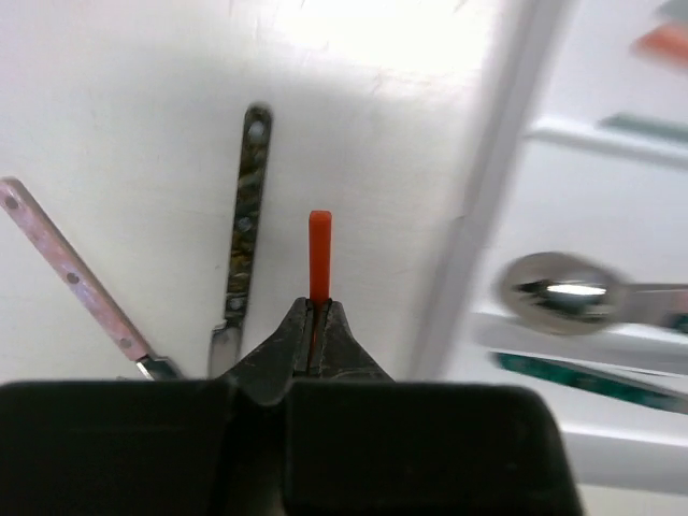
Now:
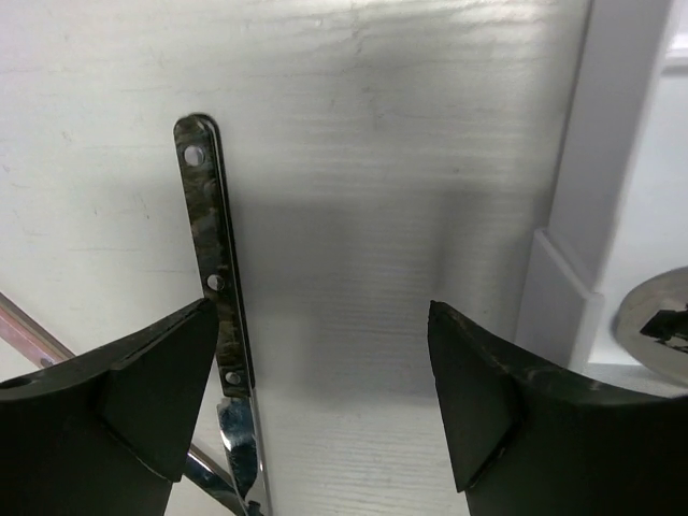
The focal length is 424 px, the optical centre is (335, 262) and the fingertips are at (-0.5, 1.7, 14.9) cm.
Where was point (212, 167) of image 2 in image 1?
[265, 142]
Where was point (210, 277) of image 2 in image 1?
[241, 219]
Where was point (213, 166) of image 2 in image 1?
[266, 142]
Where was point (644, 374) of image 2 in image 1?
[512, 321]
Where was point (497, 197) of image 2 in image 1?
[438, 184]
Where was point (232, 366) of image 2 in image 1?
[237, 293]
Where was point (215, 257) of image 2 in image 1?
[249, 205]
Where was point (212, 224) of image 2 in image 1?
[254, 181]
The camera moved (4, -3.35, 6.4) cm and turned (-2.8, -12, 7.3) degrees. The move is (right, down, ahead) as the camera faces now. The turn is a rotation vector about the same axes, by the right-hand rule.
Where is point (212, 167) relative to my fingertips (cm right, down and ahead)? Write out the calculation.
Same point in image 1: (265, 142)
Lens distortion: small
Without the rotation = (265, 142) rotated by (2.8, 12, -7.3) degrees = (338, 126)
Parallax in x = 338 - 212 = 126 px
Pixels from centre = 338 - 335 = 3 px
Depth = (focal length * move right - pixels from centre * move ahead) / parallax = (424 * 4 - 3 * 6.4) / 126 = (1696 - 19.2) / 126 = 1676.8 / 126 = 13.3 cm
Right of the camera = (x - centre x) * depth / focal length = (212 - 335) * 13.3 / 424 = -3.9 cm
Down from the camera = (y - centre y) * depth / focal length = (167 - 262) * 13.3 / 424 = -3.0 cm
From the fingertips = (right, down, depth) - fingertips = (-3.9, -3.0, 13.3) - (-0.5, 1.7, 14.9) = (-3.4, -4.7, -1.6) cm
If I closed now, would that point be between the fingertips? no
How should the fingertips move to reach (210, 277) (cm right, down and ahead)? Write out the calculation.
Same point in image 1: (241, 219)
Lens distortion: small
Without the rotation = (241, 219) rotated by (2.8, 12, -7.3) degrees = (325, 206)
Parallax in x = 325 - 210 = 115 px
Pixels from centre = 325 - 335 = -10 px
Depth = (focal length * move right - pixels from centre * move ahead) / parallax = (424 * 4 - (-10) * 6.4) / 115 = (1696 - (-64)) / 115 = 1760 / 115 = 15.3 cm
Right of the camera = (x - centre x) * depth / focal length = (210 - 335) * 15.3 / 424 = -4.5 cm
Down from the camera = (y - centre y) * depth / focal length = (277 - 262) * 15.3 / 424 = 0.5 cm
From the fingertips = (right, down, depth) - fingertips = (-4.5, 0.5, 15.3) - (-0.5, 1.7, 14.9) = (-4.0, -1.2, 0.4) cm
If I closed now, would that point be between the fingertips? maybe
